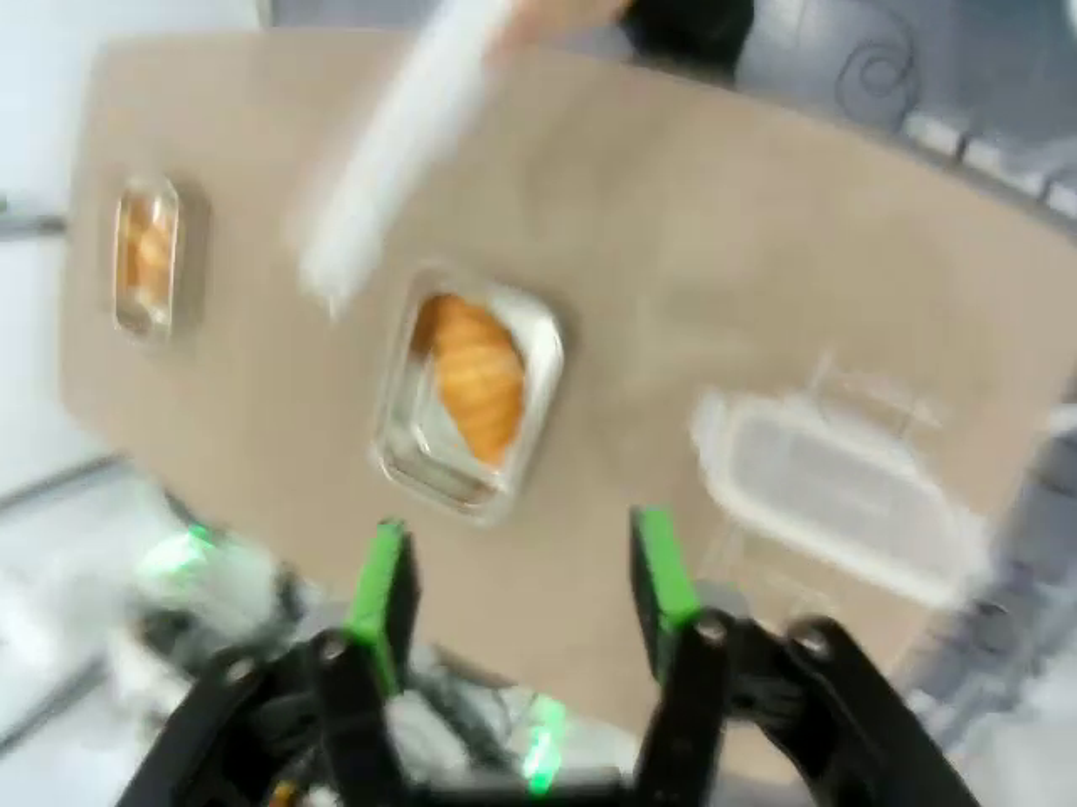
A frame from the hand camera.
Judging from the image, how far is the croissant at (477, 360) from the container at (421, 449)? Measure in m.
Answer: Roughly 0.127 m.
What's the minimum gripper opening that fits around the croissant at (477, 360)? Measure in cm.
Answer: The croissant at (477, 360): about 7.0 cm.
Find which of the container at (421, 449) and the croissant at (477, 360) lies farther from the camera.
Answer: The container is farther.
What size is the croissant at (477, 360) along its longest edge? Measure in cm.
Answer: My estimate is 13.3 cm.
